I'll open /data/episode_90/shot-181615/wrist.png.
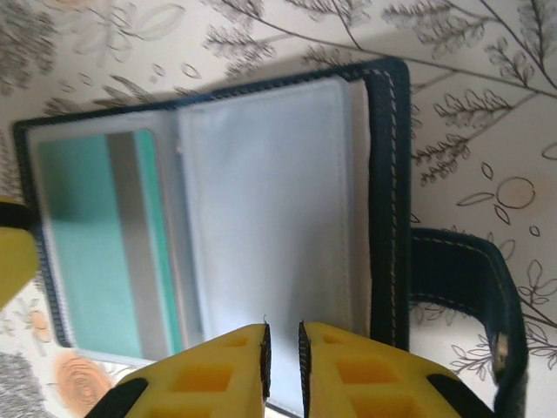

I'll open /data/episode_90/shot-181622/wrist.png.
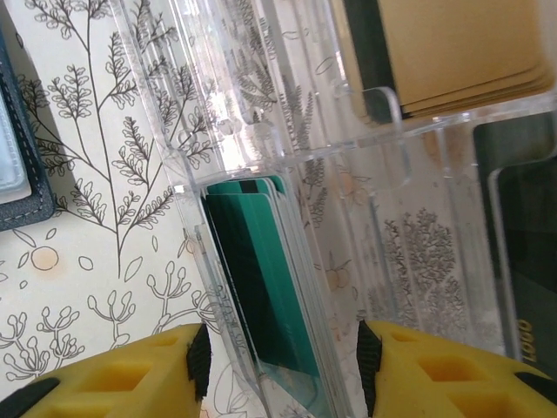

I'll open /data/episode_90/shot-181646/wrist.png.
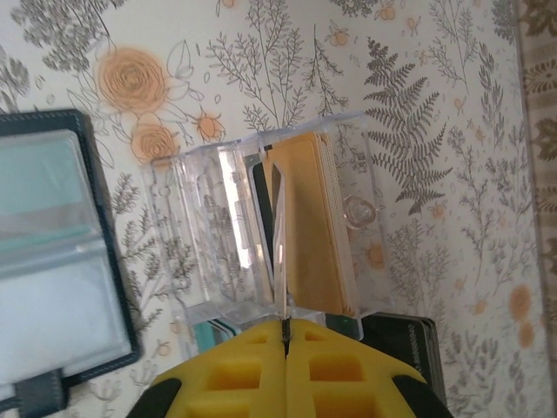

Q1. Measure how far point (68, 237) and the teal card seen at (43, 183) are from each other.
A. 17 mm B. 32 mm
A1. B.

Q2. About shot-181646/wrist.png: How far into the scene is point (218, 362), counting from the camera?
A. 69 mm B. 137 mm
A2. A.

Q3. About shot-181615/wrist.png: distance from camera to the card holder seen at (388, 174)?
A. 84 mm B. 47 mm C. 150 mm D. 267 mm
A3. A.

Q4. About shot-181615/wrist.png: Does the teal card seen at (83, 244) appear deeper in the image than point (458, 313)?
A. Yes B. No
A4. A.

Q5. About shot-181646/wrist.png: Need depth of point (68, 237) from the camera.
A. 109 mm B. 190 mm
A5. B.

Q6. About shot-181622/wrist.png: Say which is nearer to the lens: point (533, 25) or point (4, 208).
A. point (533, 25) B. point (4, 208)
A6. A.

